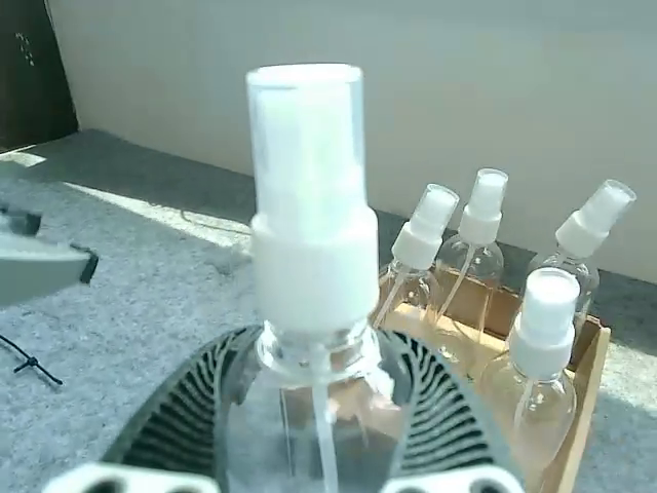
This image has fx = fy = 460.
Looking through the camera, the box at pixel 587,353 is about 308 mm away.
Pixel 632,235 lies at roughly 408 mm from the camera.
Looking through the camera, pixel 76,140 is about 672 mm away.
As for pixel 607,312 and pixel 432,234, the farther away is pixel 607,312.
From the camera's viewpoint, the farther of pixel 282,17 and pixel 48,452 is pixel 282,17.
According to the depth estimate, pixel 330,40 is 455 mm from the camera.
